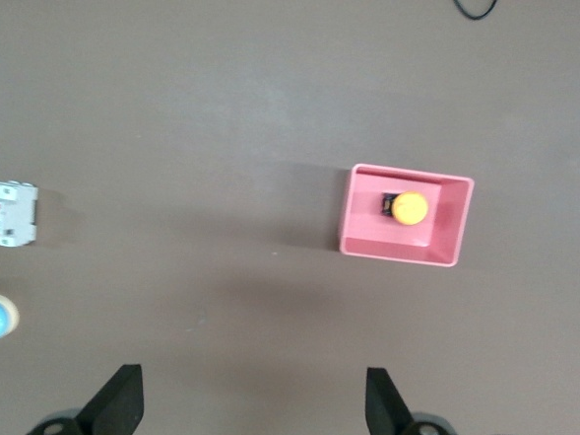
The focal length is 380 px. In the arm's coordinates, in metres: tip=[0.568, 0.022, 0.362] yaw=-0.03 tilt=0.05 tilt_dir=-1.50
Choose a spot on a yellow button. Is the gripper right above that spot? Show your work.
Yellow button: pixel (410, 207)
Where the gripper would land: (271, 238)
Error right in the image ≈ 0.165 m
Error up in the image ≈ 0.047 m
Image right, in the arm's axes = (cos(yaw), sin(yaw)) = (cos(-0.03), sin(-0.03)) = (1.000, -0.030)
Image up, in the arm's axes = (-sin(yaw), cos(yaw)) = (0.030, 1.000)
Move = error right × image right + error up × image up = 0.165 × (1.000, -0.030) + 0.047 × (0.030, 1.000) = (0.166, 0.042) m
Target = tip + move = (0.568, 0.022) + (0.166, 0.042) = (0.734, 0.064) m
Length of the move = √(0.166² + 0.042²) = 0.171 m
Lined up (within 0.02 m)? 0.171 ≥ 0.02, so no
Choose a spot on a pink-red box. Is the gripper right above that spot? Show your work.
Pink-red box: pixel (400, 246)
Where the gripper would land: (271, 238)
Error right in the image ≈ 0.176 m
Error up in the image ≈ -0.012 m
Image right, in the arm's axes = (cos(yaw), sin(yaw)) = (cos(-0.03), sin(-0.03)) = (1.000, -0.030)
Image up, in the arm's axes = (-sin(yaw), cos(yaw)) = (0.030, 1.000)
Move = error right × image right + error up × image up = 0.176 × (1.000, -0.030) + (-0.012) × (0.030, 1.000) = (0.176, -0.017) m
Target = tip + move = (0.568, 0.022) + (0.176, -0.017) = (0.744, 0.005) m
Length of the move = √(0.176² + (-0.017)²) = 0.177 m
Lined up (within 0.02 m)? 0.177 ≥ 0.02, so no
